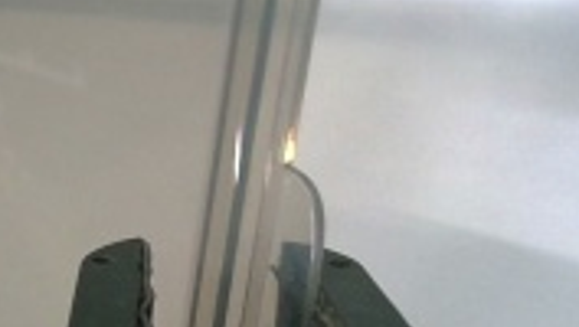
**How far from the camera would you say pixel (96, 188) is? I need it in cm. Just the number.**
18.7

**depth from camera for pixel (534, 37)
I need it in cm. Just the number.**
14.7

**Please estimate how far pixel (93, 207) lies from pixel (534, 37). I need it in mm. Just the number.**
109

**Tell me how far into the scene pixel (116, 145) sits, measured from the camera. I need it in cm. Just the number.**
19.1

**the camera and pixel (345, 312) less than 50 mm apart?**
No

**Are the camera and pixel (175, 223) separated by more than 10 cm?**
Yes

